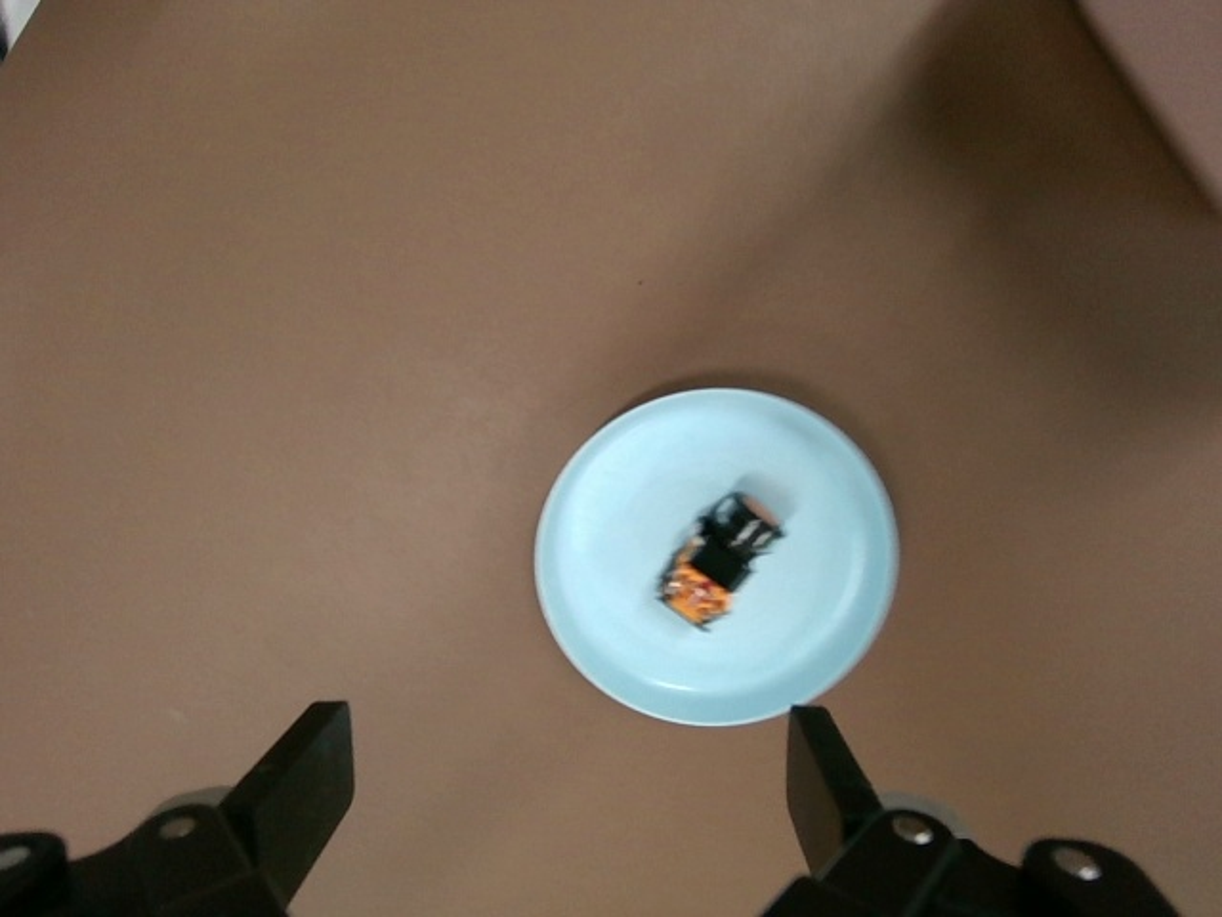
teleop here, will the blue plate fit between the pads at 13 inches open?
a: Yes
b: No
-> a
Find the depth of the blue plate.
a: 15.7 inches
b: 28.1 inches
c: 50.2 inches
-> a
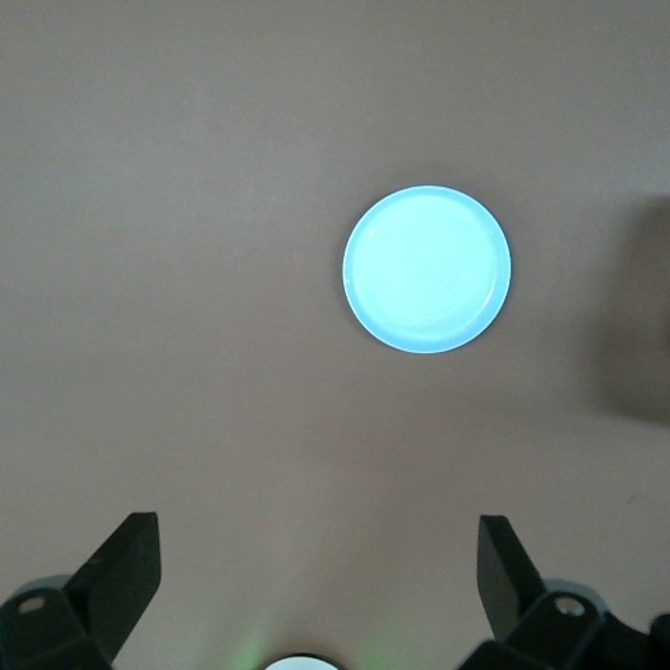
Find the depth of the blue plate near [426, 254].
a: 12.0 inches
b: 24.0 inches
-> b
